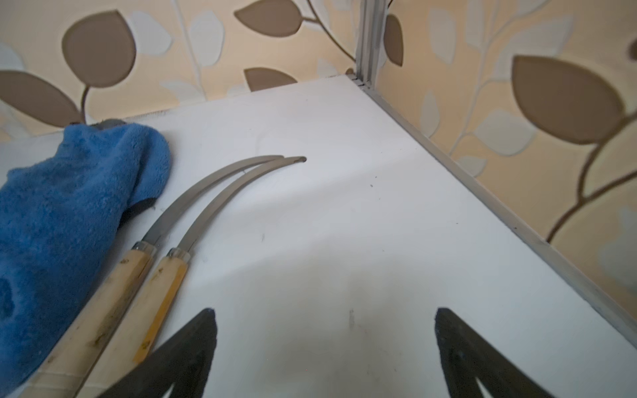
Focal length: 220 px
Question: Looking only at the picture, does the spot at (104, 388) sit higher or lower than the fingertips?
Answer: lower

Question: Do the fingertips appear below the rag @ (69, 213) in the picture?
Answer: yes

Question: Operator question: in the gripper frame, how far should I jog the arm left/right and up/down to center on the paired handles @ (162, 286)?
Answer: left by 12.7 centimetres, then down by 4.9 centimetres

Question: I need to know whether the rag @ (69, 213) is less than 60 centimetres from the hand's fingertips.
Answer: yes

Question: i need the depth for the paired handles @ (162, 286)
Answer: approx. 17.4 centimetres

